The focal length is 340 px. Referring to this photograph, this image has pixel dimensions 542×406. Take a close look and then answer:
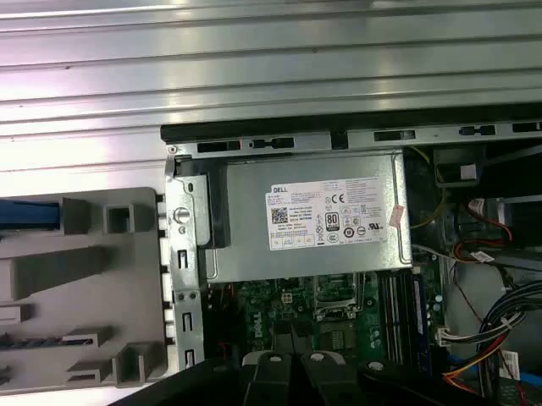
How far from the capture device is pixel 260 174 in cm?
22.0

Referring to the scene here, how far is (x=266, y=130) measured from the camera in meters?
0.21

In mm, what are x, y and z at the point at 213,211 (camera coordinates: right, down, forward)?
(-34, 3, 210)

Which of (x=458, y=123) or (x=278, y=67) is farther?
(x=278, y=67)

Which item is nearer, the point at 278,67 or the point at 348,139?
the point at 348,139

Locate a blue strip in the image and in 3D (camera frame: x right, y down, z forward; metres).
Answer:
(30, 213), at (-0.208, 0.006, 0.290)

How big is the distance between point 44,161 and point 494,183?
0.46 m

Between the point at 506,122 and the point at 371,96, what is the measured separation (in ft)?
0.62

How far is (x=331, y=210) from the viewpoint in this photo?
22.1cm

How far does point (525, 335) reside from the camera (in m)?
0.38

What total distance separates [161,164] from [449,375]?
37.2 centimetres

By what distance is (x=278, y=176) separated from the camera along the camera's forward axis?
22.0cm

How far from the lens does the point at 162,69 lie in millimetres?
383

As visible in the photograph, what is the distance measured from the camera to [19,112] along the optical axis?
378 millimetres

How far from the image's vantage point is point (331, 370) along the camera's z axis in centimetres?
10.3

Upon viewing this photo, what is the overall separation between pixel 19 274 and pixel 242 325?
0.673ft

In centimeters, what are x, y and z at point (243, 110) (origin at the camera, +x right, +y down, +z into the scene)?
(-2.9, -11.0, 38.3)
